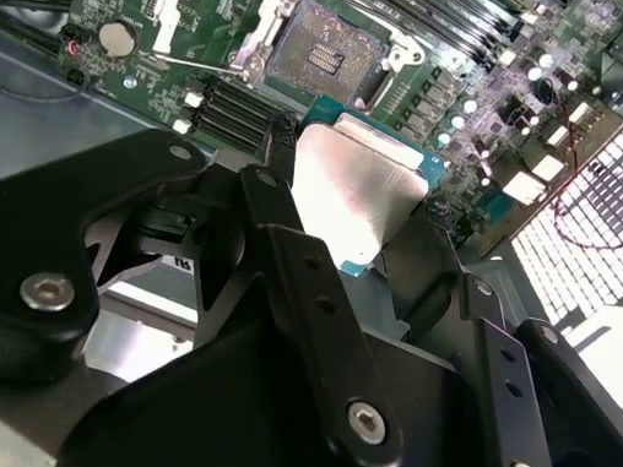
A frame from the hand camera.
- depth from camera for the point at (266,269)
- around 0.085 m
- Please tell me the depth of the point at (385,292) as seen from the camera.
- around 0.318 m
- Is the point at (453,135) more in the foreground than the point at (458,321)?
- no
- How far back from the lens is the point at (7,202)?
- around 0.071 m
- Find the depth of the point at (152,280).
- around 0.214 m
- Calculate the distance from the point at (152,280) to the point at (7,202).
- around 0.147 m
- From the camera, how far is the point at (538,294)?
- around 0.283 m
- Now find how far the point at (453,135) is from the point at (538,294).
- around 0.113 m
